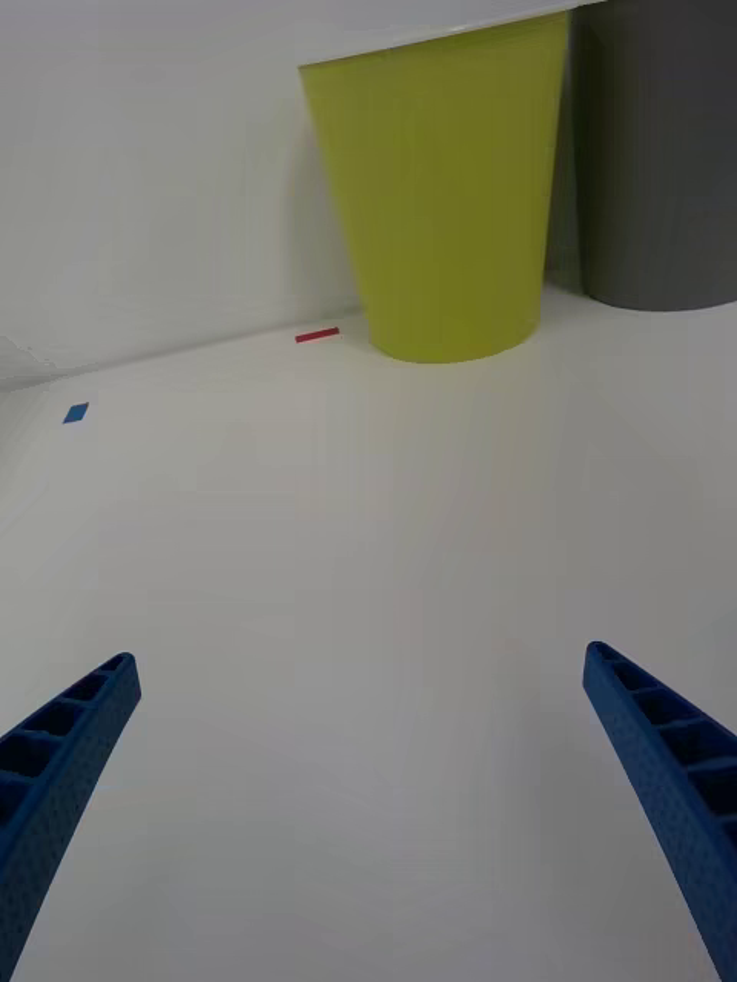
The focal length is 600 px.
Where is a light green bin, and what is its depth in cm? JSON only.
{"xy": [446, 201], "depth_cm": 43.7}
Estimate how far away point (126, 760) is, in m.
0.266
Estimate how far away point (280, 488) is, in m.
0.414
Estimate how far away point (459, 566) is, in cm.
32.5
